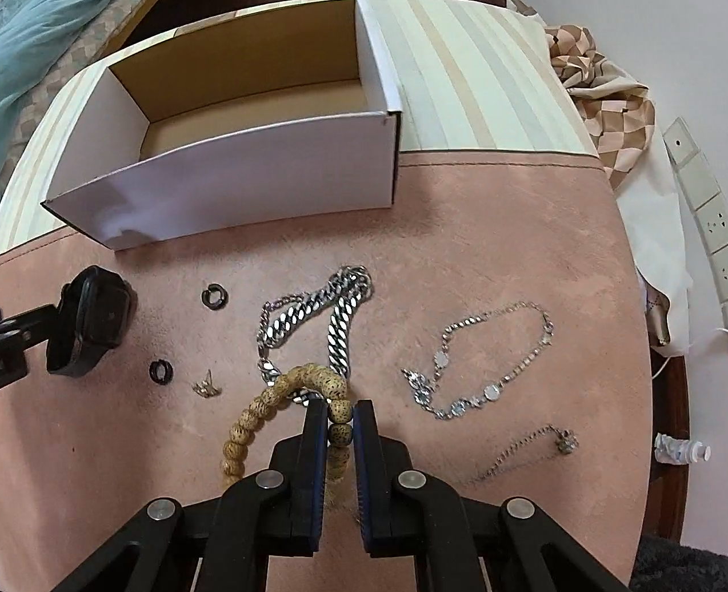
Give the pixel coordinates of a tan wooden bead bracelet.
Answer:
(250,423)

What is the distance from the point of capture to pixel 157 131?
0.215m

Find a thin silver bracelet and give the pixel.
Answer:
(490, 360)

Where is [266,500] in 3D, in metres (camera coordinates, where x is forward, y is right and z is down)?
(0.064, -0.021, 0.044)

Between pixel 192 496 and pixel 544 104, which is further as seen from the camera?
pixel 544 104

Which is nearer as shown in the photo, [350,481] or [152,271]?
[350,481]

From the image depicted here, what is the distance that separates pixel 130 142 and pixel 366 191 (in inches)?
7.05

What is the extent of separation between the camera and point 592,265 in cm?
17.5

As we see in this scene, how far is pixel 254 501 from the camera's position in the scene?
0.206 ft

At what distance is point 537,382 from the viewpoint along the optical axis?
157mm

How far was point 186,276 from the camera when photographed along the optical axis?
0.587 feet

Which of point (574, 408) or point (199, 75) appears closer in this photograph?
point (574, 408)

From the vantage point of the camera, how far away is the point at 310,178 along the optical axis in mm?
154

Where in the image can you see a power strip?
(713, 229)

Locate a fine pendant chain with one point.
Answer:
(566, 442)

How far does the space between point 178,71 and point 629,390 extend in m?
0.345

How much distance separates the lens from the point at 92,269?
153 mm

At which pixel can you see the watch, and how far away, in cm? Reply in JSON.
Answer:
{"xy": [93, 320], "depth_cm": 14.7}

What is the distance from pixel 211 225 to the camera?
0.593 feet

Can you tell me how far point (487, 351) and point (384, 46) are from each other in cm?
15.3

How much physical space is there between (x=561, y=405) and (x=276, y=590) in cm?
17.2

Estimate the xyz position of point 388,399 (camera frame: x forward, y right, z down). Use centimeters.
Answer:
(15.7, 1.2, 4.7)

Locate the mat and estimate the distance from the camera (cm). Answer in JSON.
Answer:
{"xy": [513, 229], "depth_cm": 18.2}
